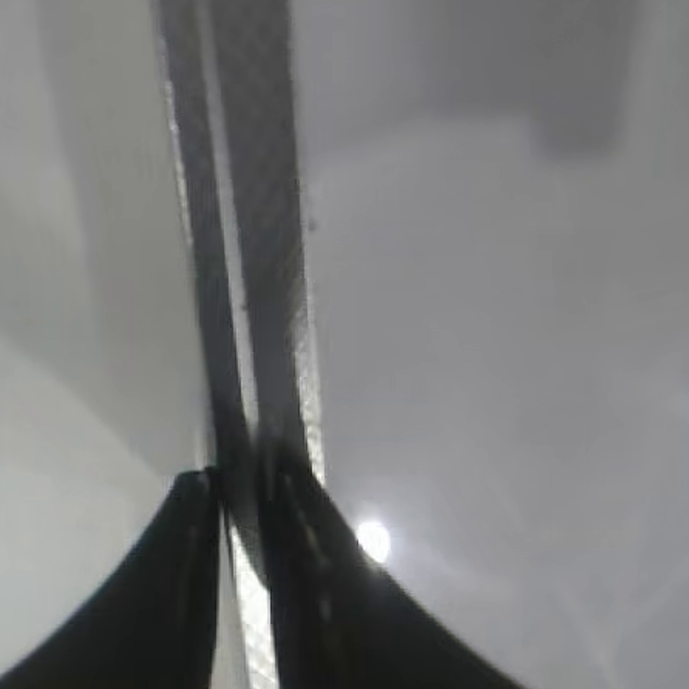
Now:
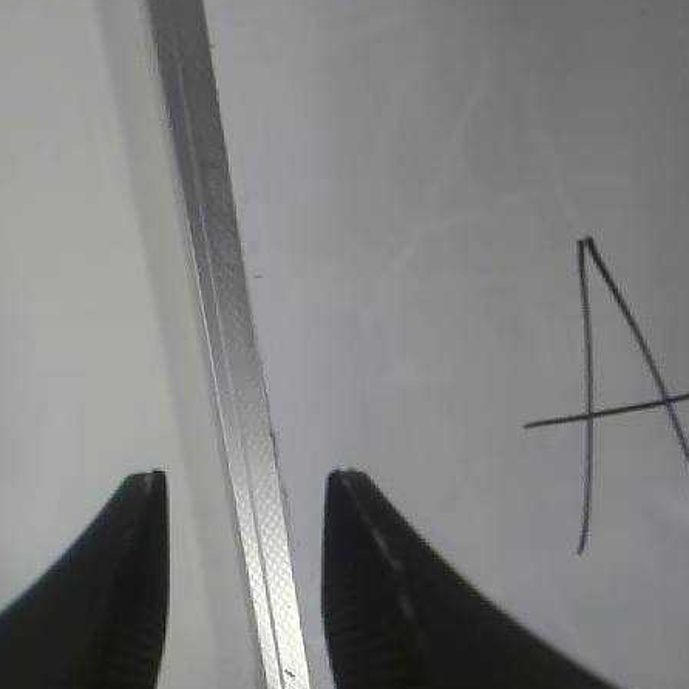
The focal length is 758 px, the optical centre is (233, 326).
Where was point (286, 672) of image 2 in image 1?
out of view
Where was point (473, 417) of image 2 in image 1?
out of view
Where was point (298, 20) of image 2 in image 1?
[500, 121]
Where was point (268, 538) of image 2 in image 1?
out of view
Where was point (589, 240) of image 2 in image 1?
out of view
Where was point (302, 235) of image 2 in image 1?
[439, 522]
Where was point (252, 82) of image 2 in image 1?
[378, 247]
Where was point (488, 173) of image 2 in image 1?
out of view
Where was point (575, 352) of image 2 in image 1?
out of view
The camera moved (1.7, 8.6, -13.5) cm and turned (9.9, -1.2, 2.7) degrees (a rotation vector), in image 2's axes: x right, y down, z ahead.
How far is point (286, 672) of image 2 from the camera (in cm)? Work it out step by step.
Match in image 1: out of view, so can't triangulate
Depth by eye ≈ 29.7 cm
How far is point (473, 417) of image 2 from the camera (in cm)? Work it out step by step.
Match in image 1: out of view, so can't triangulate
Depth by eye ≈ 27.9 cm
